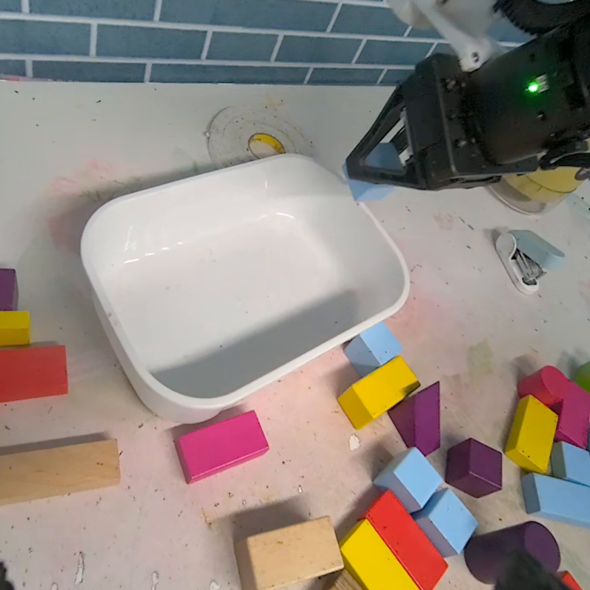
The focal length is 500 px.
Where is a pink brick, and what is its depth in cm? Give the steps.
Pixel: (213, 449)
Endpoints: (180, 461), (262, 430)
Span in the image = √((262 − 180)² + (461 − 430)²) = 88 px
Physical span ≈ 6.0 cm
Distance from the camera = focal length × physical span / span in the image = 500 × 6.0 / 88 = 34.1 cm
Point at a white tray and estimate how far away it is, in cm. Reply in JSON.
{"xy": [243, 267], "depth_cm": 44.0}
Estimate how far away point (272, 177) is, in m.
0.449
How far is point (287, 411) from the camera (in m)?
0.383
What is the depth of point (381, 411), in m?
0.377
